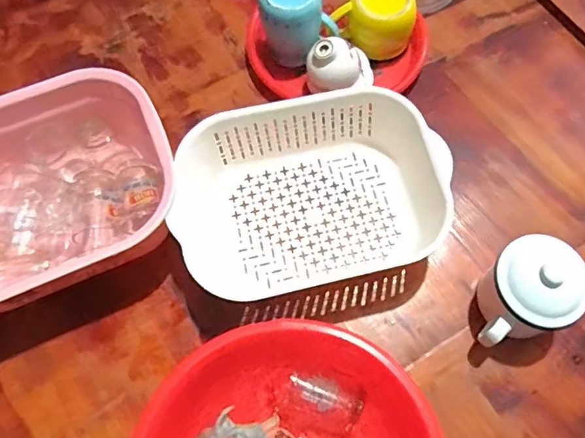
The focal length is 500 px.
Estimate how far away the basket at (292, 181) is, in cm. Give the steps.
Opposite edges: (167, 227), (453, 160)
Real size ~ 34.8 cm
Size in the image = sqrt((453 - 167)**2 + (227 - 160)**2) = 294 px
Depth = focal length * real size / size in the image = 500 * 34.8 / 294 = 59.2 cm
